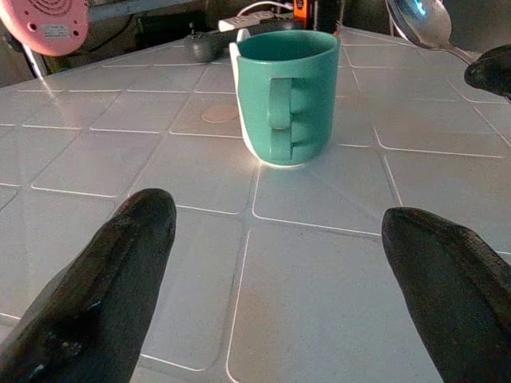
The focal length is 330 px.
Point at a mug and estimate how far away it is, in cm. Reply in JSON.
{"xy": [284, 69], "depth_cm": 21.4}
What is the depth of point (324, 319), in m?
0.165
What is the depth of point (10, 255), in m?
0.224
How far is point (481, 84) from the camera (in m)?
0.227
